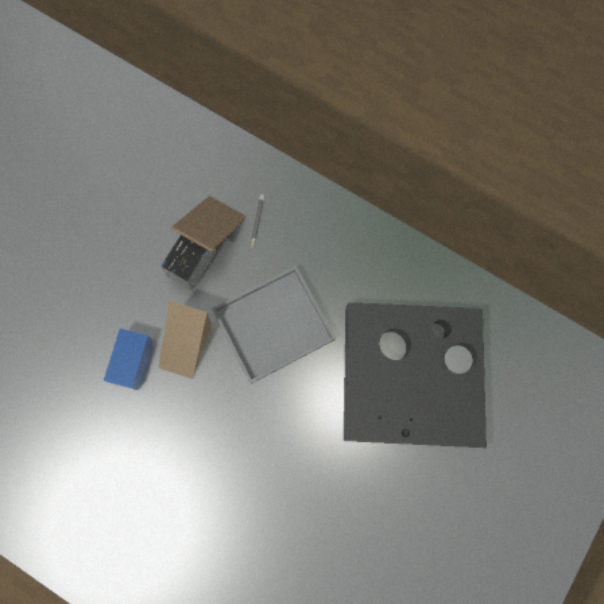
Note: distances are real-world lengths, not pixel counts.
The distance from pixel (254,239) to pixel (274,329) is 5.9 inches.
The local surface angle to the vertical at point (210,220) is 47°.
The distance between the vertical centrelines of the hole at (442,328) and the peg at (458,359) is 2.0 inches.
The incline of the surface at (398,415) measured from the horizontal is 0°.
